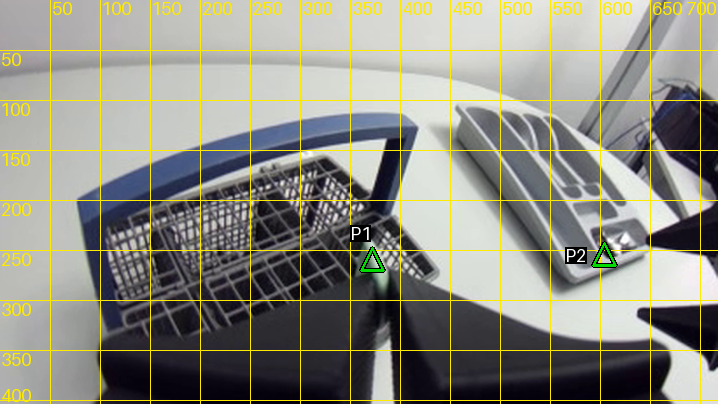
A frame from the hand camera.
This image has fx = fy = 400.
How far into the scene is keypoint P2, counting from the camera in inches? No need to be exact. Roughly 21 inches.
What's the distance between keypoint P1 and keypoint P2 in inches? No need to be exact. roughly 22 inches
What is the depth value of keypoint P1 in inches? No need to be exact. Looks like 4 inches.
